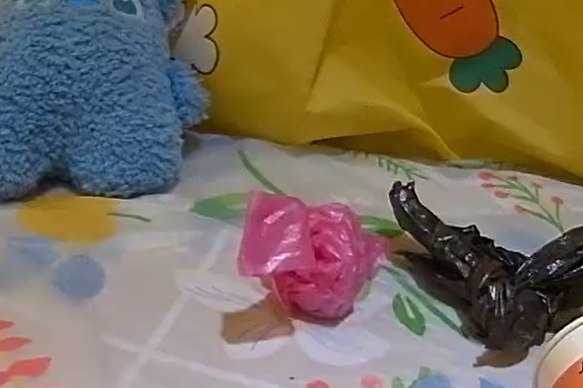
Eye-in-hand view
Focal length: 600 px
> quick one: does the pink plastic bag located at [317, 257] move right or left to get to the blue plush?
Left
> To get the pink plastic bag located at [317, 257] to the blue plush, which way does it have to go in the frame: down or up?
Up
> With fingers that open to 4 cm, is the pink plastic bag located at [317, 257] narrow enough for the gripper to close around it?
No
